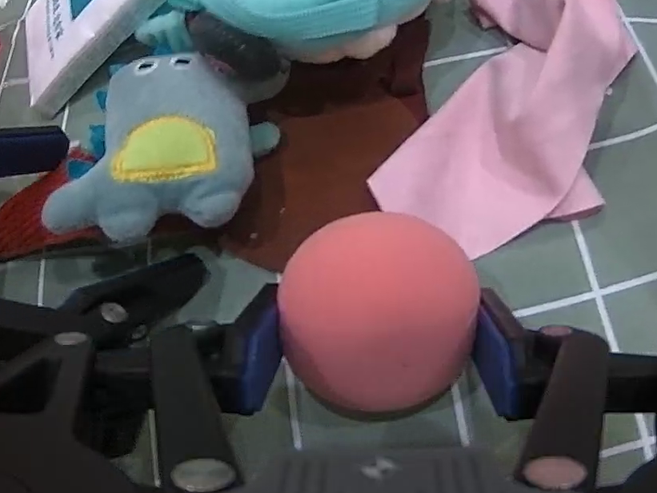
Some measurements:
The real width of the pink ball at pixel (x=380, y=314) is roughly 4.6 cm.
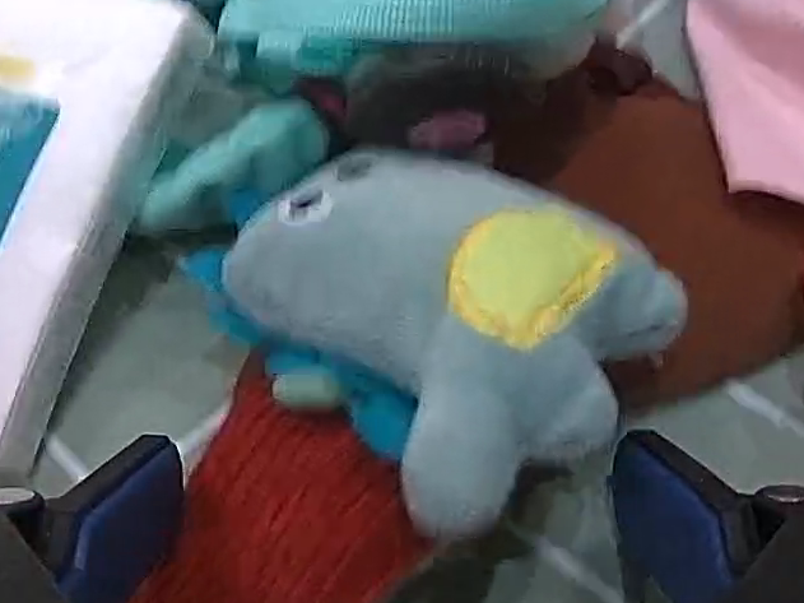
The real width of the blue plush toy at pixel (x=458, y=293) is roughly 4.7 cm.
